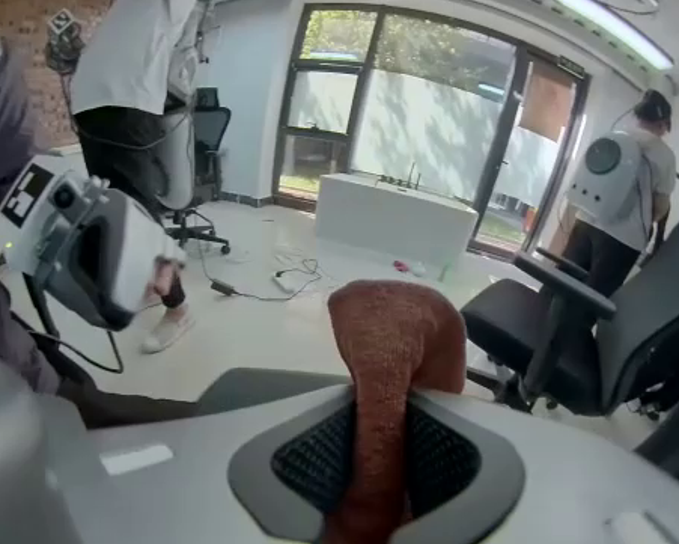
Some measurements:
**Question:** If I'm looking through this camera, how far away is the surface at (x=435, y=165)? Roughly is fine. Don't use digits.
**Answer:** two hundred thirty-four centimetres

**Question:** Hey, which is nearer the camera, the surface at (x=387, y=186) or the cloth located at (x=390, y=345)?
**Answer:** the cloth located at (x=390, y=345)

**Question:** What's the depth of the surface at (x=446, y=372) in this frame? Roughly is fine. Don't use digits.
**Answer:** ten centimetres

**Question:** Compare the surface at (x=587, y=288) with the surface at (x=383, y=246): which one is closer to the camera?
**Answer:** the surface at (x=587, y=288)

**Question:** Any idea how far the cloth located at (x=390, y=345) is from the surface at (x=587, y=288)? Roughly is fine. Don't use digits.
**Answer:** fifty centimetres

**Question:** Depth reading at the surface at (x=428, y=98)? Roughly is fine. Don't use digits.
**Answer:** two hundred six centimetres

